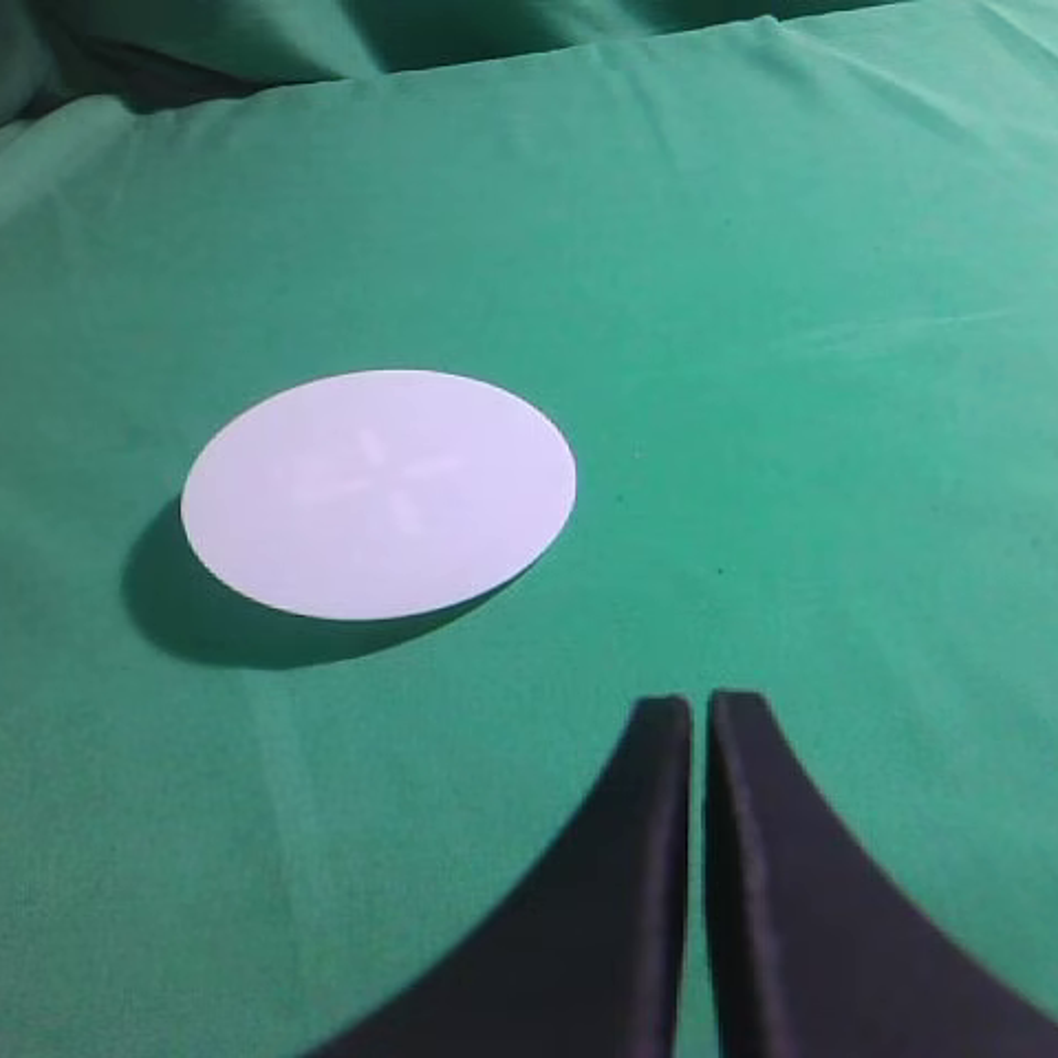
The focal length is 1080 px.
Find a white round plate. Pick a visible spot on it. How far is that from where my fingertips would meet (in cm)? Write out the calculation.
Where the fingertips would meet: pixel (702, 778), depth ~ 12.0 cm
White round plate: pixel (371, 494), depth ~ 33.8 cm
Ahead = object depth - fingertip depth = 33.8 - 12.0 = 21.8 cm
Right of the fingertips ~ -9.9 cm
Down from the fingertips ~ -3.1 cm
Straight-line distance = sqrt(ahead**2 + right**2 + down**2) = sqrt(21.8**2 + (-9.9)**2 + (-3.1)**2) = 24.1 cm
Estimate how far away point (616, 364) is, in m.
0.399
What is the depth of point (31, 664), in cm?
30.3
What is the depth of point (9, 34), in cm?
59.8
